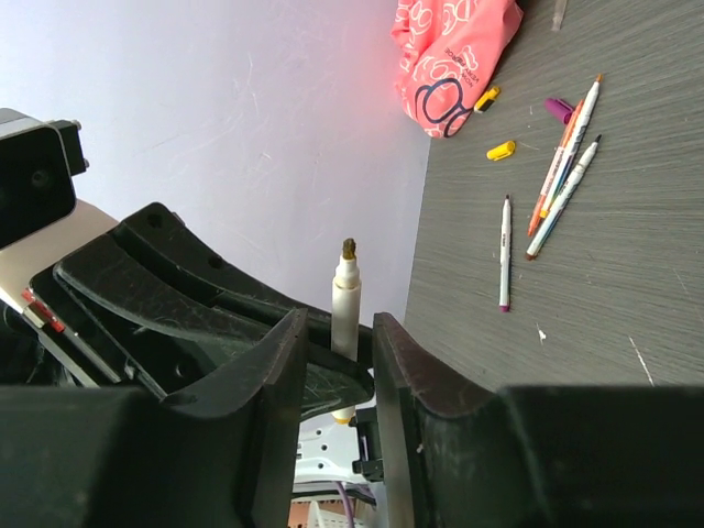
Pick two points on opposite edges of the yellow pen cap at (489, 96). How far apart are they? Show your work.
Actual size: about 3.8 cm
Endpoints: (475, 111), (498, 88)
Size in the image = sqrt((498 - 475)^2 + (111 - 88)^2) = 33 px
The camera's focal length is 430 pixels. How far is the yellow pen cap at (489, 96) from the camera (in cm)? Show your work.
Depth = focal length * actual size / size in the image = 430 * 3.8 / 33 = 49.5 cm
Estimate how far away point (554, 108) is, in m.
0.425
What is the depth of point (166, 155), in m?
0.657
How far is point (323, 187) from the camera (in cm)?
73.2
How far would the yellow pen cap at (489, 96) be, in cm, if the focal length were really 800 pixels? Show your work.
Depth = focal length * actual size / size in the image = 800 * 3.8 / 33 = 92.1 cm
